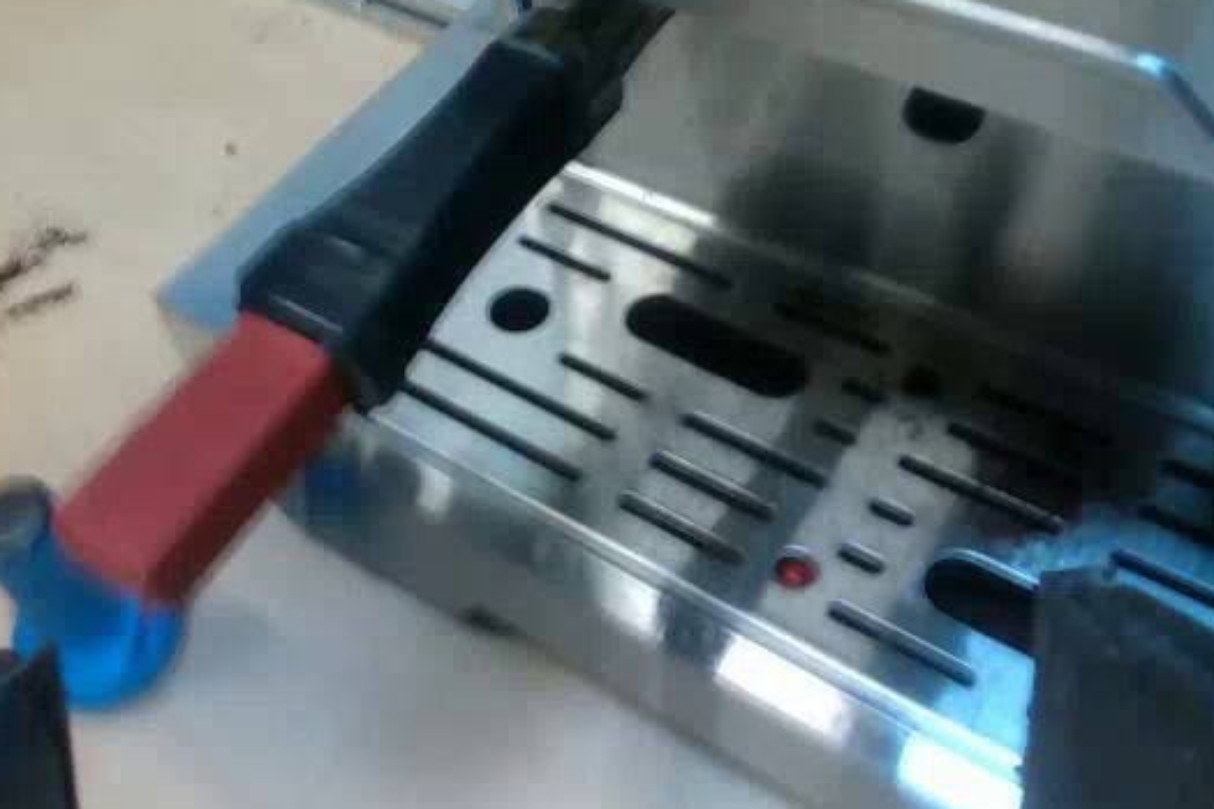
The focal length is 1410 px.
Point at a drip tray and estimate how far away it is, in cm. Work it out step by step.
Pixel: (775, 498)
Edge pixels: (671, 720), (904, 299)
Size in pixels = √((904 − 671)² + (720 − 299)²) = 481 px
Physical size ≈ 13.5 cm
Distance = focal length × physical size / size in pixels = 1410 × 13.5 / 481 = 39.6 cm
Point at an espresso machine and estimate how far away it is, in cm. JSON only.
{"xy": [847, 352], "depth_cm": 39.1}
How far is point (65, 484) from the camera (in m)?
0.472
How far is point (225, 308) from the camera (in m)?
0.440
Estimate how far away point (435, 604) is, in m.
0.409
